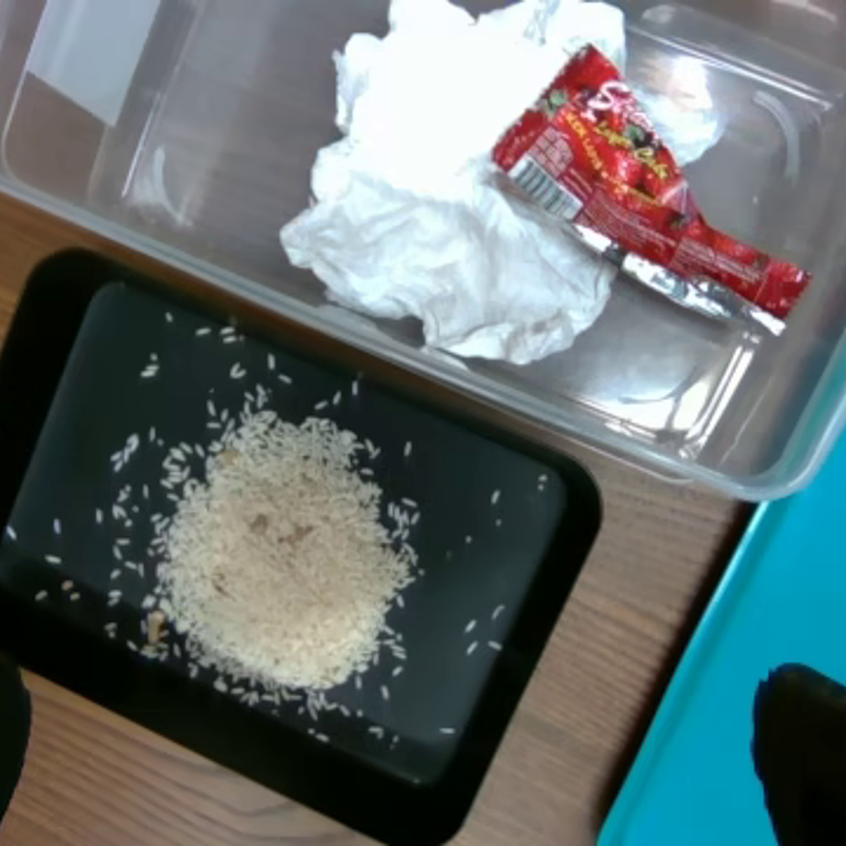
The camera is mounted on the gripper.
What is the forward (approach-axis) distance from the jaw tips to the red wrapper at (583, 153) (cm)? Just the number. 25.9
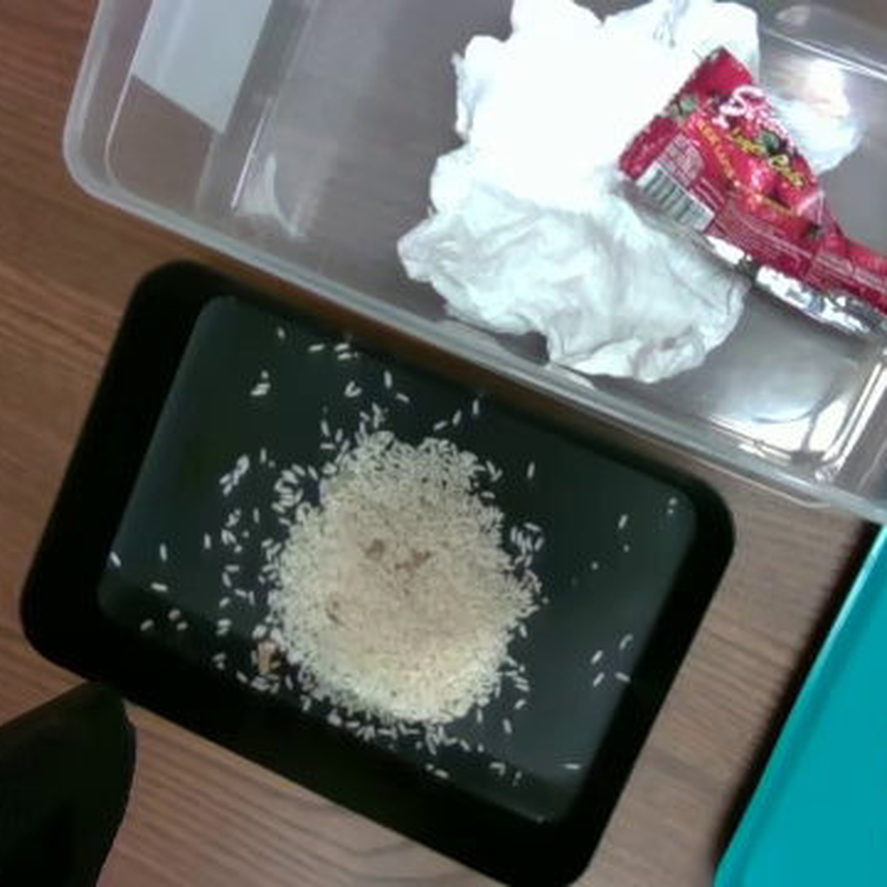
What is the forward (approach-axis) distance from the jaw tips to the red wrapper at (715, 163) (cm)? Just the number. 26.0
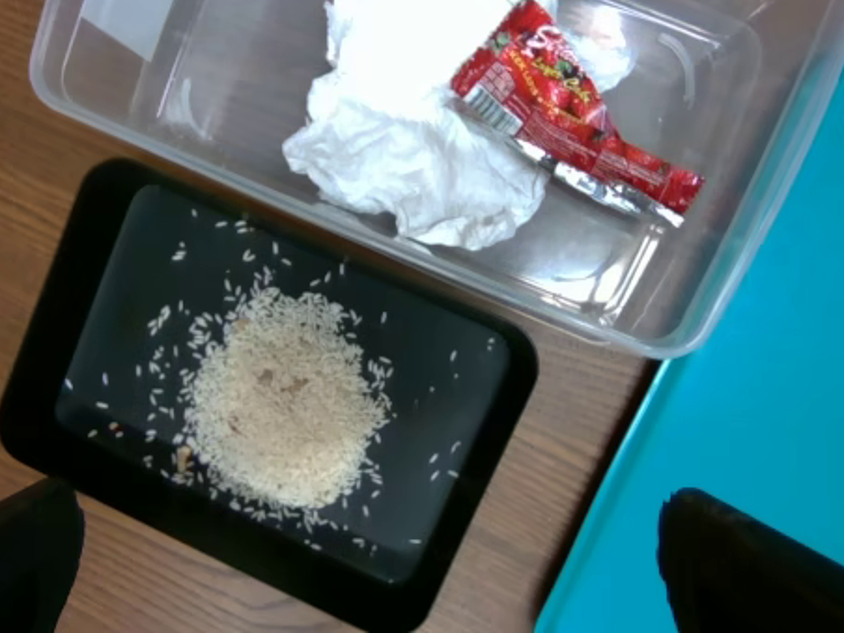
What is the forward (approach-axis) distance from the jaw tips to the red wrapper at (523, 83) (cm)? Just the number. 25.9
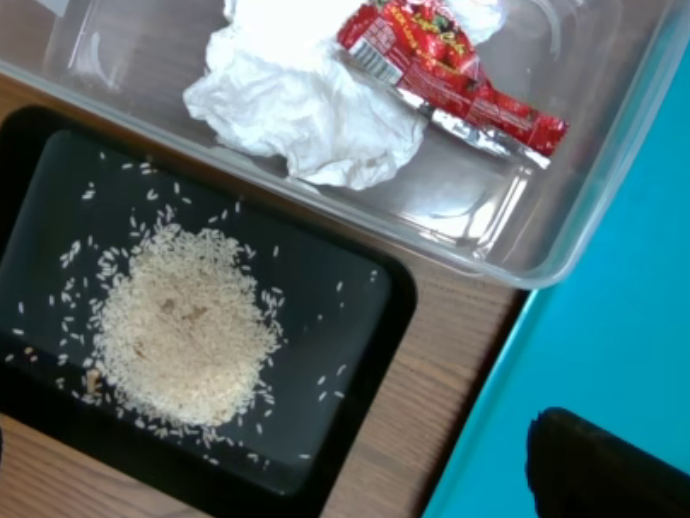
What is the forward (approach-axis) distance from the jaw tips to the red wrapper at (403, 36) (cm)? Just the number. 25.9
